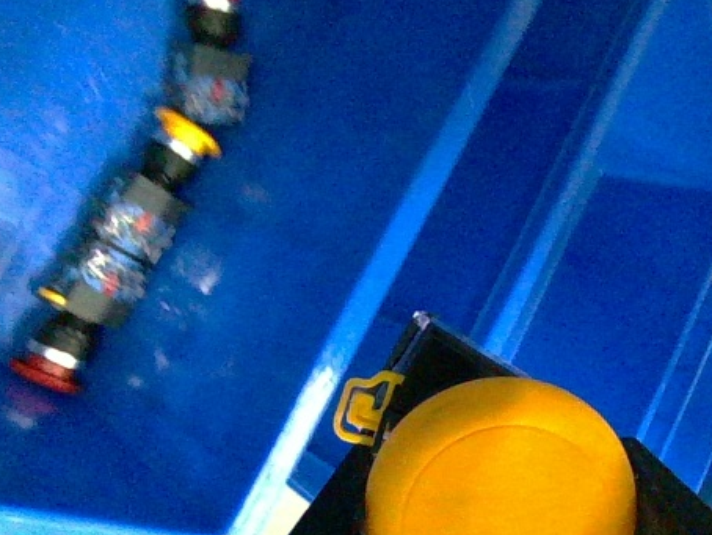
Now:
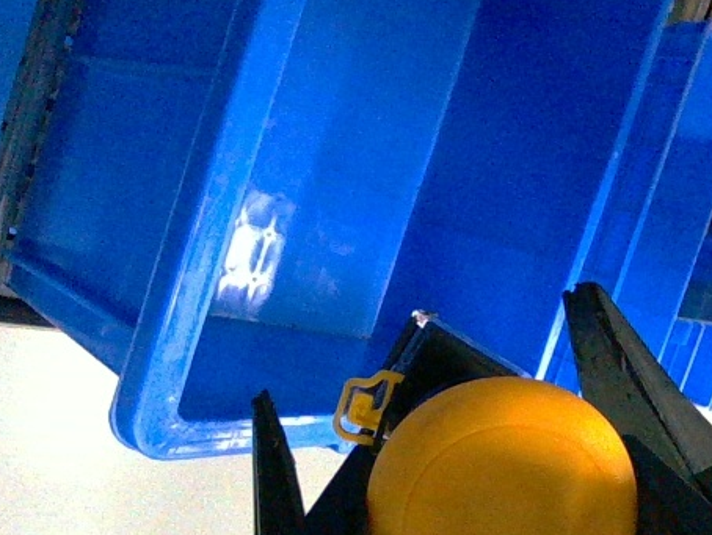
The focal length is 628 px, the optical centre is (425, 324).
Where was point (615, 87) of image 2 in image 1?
[666, 334]
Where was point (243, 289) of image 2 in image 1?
hidden
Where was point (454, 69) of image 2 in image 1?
[541, 298]
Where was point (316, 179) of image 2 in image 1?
hidden
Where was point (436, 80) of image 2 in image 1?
[528, 306]
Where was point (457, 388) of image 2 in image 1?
on the gripper
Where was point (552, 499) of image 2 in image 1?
moved
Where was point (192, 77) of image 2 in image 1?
hidden
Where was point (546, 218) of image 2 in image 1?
hidden
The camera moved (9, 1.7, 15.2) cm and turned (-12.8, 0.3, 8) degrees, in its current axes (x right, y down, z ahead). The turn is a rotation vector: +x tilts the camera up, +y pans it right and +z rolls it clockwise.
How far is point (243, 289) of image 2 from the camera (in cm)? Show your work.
Same point in image 1: hidden, so can't triangulate
Depth by eye: about 43.8 cm
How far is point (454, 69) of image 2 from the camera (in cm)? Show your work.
Same point in image 1: (541, 298)
Lens distortion: small
Corrected for the turn = (541, 298) rotated by (12.8, -0.3, -8) degrees = (527, 138)
Shift in x = 527 - 454 = 73 px
Pixels from centre = 527 - 425 = 102 px
Depth = (focal length * move right - pixels from centre * move ahead) / shift = (628 * 9 - 102 * 15.2) / 73 = (5652 - 1550.4) / 73 = 4101.6 / 73 = 56.2 cm
